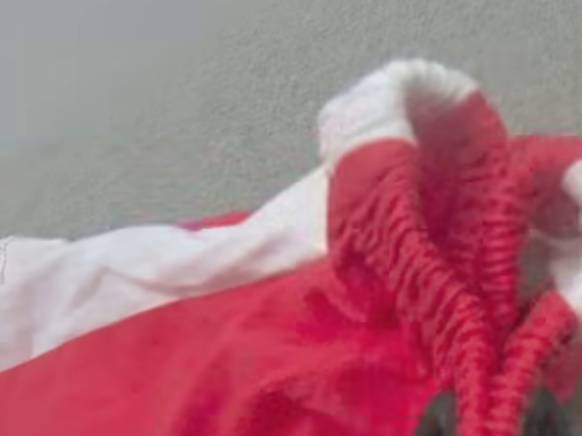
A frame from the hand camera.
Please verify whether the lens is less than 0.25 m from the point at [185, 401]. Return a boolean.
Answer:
True
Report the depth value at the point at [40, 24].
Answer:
0.805 m.
